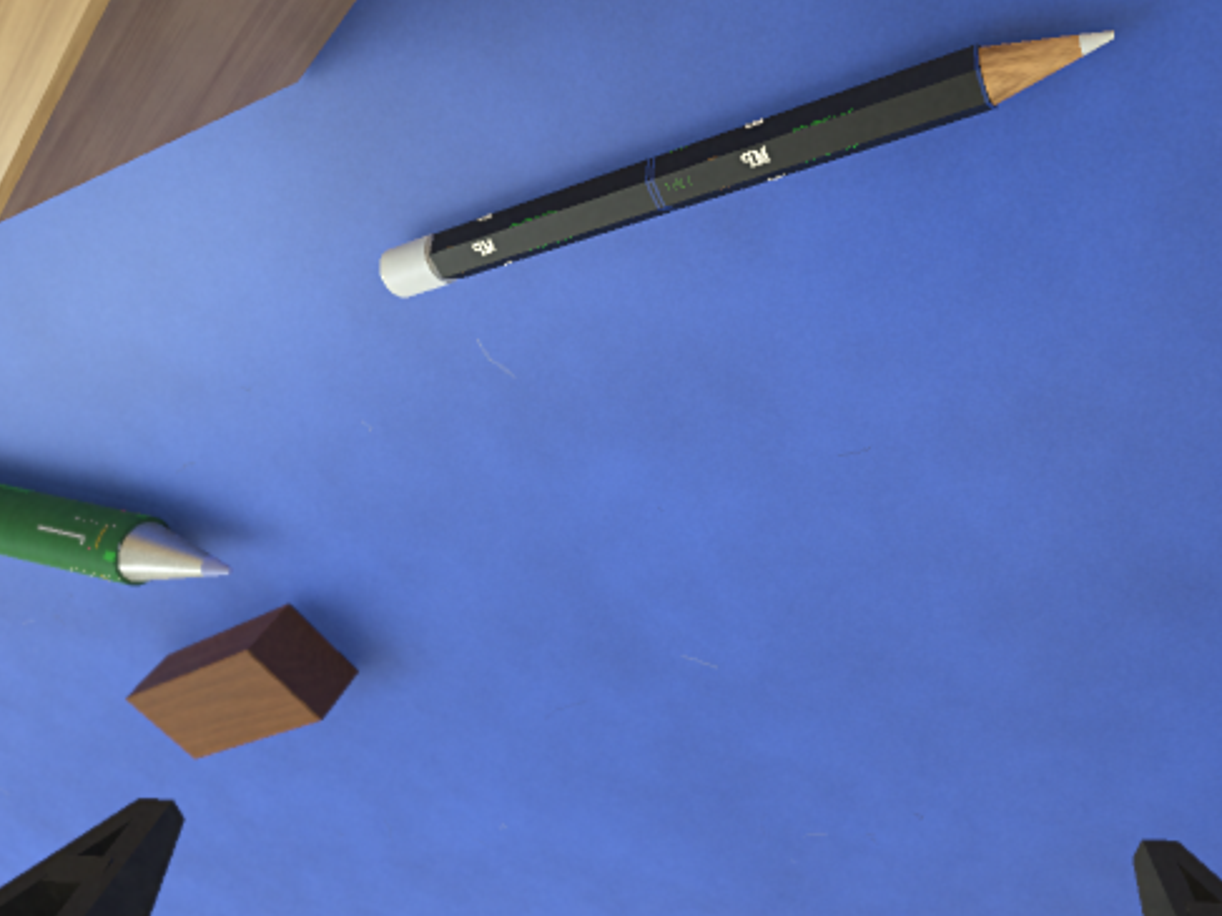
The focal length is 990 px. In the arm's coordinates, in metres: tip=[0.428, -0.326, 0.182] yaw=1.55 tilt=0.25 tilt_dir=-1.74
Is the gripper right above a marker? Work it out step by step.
Marker: pixel (69, 533)
Where the gripper would land: (831, 372)
Offset right in the picture: about -0.196 m
Offset up in the picture: about -0.081 m
Picture right, in the arm's axes = (cos(yaw), sin(yaw)) = (cos(1.55), sin(1.55)) = (0.021, 1.000)
Picture up, in the arm's axes = (-sin(yaw), cos(yaw)) = (-1.000, 0.021)
Move = offset right * picture right + offset up * picture up = -0.196 * (0.021, 1.000) + (-0.081) * (-1.000, 0.021) = (0.077, -0.198) m
Goal = tip + move = (0.428, -0.326) + (0.077, -0.198) = (0.505, -0.524) m
Distance to move = sqrt(0.077^2 + (-0.198)^2) = 0.212 m
Lined up (within 0.02 m)? 0.212 >= 0.02, so no
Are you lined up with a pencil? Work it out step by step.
Pencil: pixel (736, 159)
Where the gripper would land: (831, 372)
Offset right in the picture: about -0.017 m
Offset up in the picture: about 0.043 m
Picture right, in the arm's axes = (cos(yaw), sin(yaw)) = (cos(1.55), sin(1.55)) = (0.021, 1.000)
Picture up, in the arm's axes = (-sin(yaw), cos(yaw)) = (-1.000, 0.021)
Move = offset right * picture right + offset up * picture up = -0.017 * (0.021, 1.000) + 0.043 * (-1.000, 0.021) = (-0.043, -0.016) m
Goal = tip + move = (0.428, -0.326) + (-0.043, -0.016) = (0.385, -0.342) m
Distance to move = sqrt((-0.043)^2 + (-0.016)^2) = 0.046 m
Lined up (within 0.02 m)? 0.046 >= 0.02, so no
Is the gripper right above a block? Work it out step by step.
Block: pixel (244, 683)
Where the gripper would land: (831, 372)
Offset right in the picture: about -0.152 m
Offset up in the picture: about -0.122 m
Picture right, in the arm's axes = (cos(yaw), sin(yaw)) = (cos(1.55), sin(1.55)) = (0.021, 1.000)
Picture up, in the arm's axes = (-sin(yaw), cos(yaw)) = (-1.000, 0.021)
Move = offset right * picture right + offset up * picture up = -0.152 * (0.021, 1.000) + (-0.122) * (-1.000, 0.021) = (0.119, -0.155) m
Goal = tip + move = (0.428, -0.326) + (0.119, -0.155) = (0.547, -0.481) m
Distance to move = sqrt(0.119^2 + (-0.155)^2) = 0.195 m
Lined up (within 0.02 m)? 0.195 >= 0.02, so no
